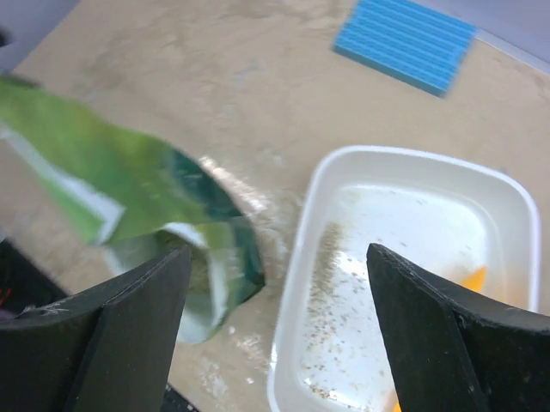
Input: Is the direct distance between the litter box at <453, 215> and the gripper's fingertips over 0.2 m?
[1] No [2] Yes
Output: [2] Yes
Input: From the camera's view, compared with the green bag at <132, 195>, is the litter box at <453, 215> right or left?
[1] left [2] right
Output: [2] right
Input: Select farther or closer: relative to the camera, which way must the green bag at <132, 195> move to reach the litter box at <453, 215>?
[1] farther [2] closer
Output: [1] farther
